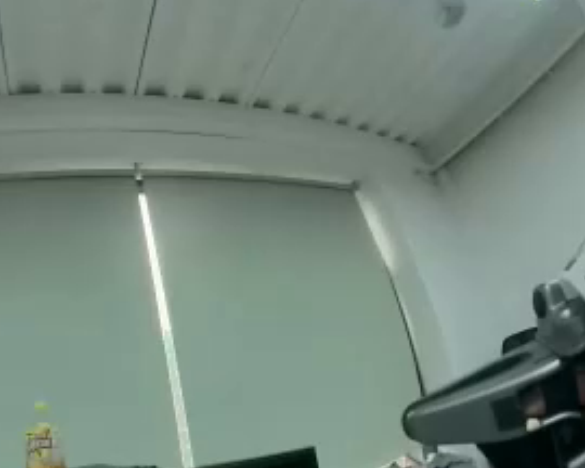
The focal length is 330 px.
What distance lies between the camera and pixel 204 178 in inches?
84.42

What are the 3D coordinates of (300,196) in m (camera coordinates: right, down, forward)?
(0.058, -0.276, 2.564)

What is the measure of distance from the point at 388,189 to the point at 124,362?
2.429 m

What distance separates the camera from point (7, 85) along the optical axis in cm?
133.1

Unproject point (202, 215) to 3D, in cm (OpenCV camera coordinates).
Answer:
(-52.5, -12.2, 196.6)

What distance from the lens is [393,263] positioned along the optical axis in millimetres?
2698

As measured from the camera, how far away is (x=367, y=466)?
174.5cm

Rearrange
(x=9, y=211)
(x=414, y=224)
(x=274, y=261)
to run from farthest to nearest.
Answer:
(x=414, y=224)
(x=274, y=261)
(x=9, y=211)

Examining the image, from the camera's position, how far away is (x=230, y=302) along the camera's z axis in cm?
175.7

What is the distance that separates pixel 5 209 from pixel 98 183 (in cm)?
57.0

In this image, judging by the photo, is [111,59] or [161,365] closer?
[161,365]

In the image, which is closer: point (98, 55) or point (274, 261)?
point (98, 55)

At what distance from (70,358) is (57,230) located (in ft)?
2.332

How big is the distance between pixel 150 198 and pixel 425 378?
7.298ft

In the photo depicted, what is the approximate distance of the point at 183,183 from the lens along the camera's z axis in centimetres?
202.6

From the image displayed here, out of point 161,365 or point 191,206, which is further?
point 191,206

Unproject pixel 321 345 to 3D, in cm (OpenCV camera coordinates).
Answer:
(19.8, 64.3, 196.3)

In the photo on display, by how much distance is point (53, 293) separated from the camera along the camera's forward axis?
1225 mm

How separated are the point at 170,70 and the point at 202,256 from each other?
1131 mm

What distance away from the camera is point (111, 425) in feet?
3.553

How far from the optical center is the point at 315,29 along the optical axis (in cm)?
201.8

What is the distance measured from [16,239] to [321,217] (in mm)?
2040

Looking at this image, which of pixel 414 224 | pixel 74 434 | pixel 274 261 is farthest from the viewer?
pixel 414 224
